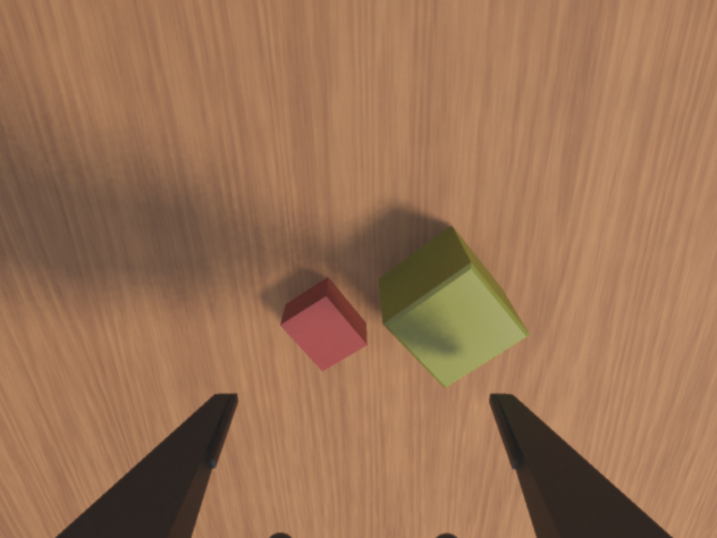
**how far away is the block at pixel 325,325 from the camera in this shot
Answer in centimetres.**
20.2 cm

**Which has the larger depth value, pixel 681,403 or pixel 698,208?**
pixel 681,403

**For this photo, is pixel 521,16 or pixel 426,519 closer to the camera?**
pixel 521,16

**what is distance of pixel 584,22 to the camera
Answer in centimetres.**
16.8 cm

